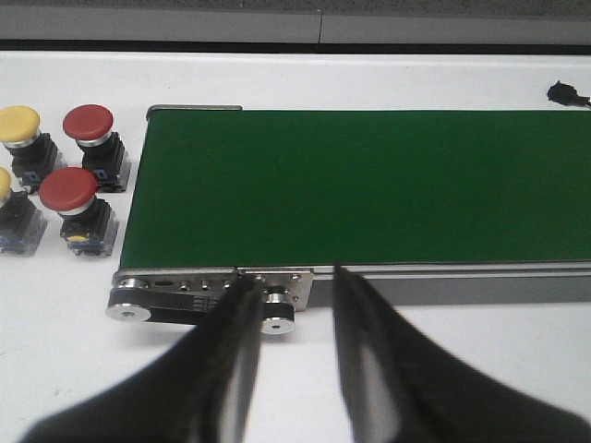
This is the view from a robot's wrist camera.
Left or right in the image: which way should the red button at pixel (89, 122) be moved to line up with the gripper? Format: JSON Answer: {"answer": "right"}
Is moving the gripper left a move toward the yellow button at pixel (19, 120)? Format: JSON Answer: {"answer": true}
